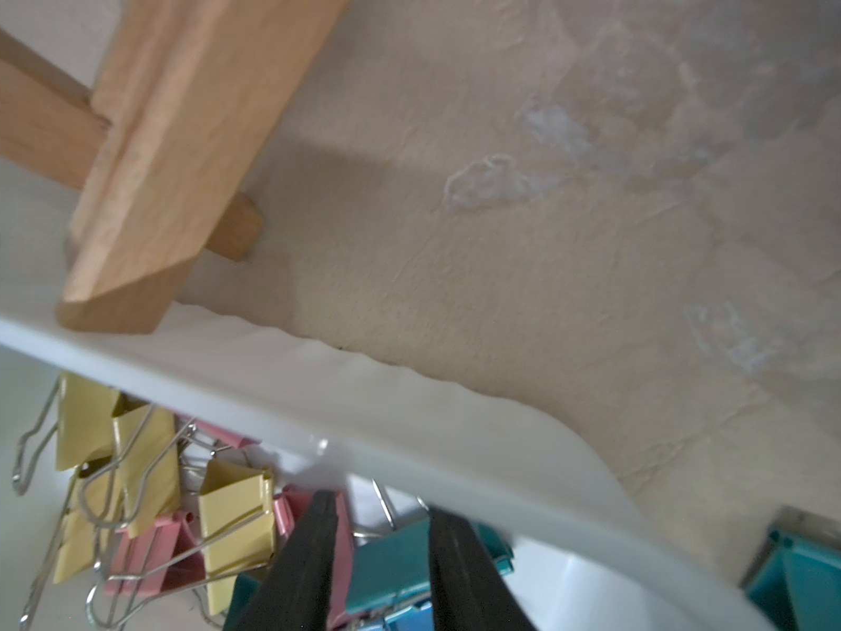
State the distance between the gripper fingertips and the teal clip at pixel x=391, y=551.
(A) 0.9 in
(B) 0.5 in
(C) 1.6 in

(C)

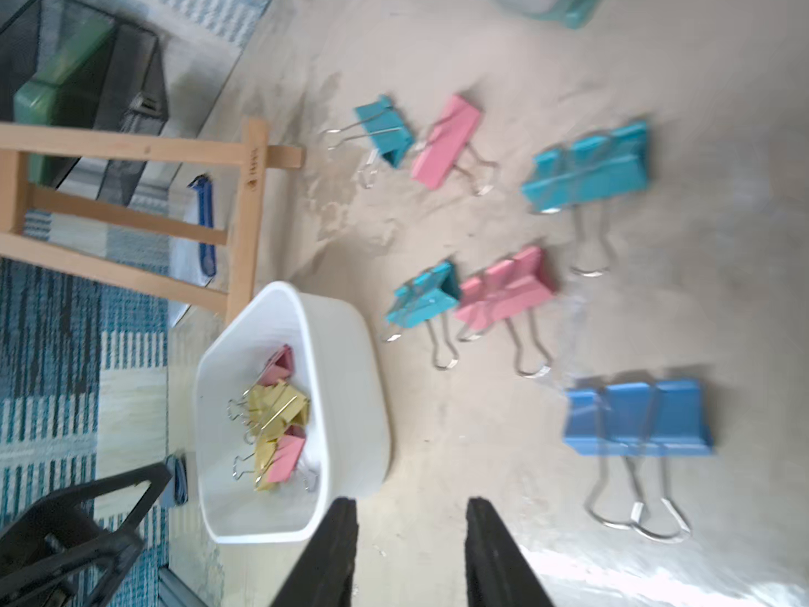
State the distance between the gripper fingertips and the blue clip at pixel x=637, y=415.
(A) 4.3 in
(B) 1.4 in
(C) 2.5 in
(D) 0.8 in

(A)

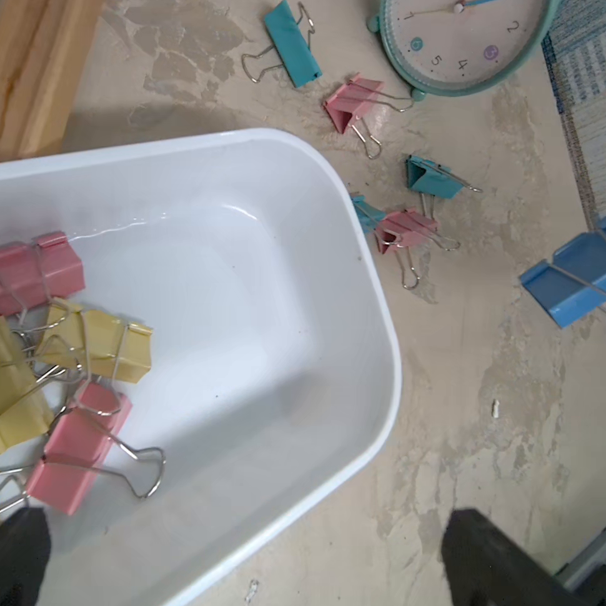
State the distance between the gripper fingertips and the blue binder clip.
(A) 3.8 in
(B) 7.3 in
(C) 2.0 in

(B)

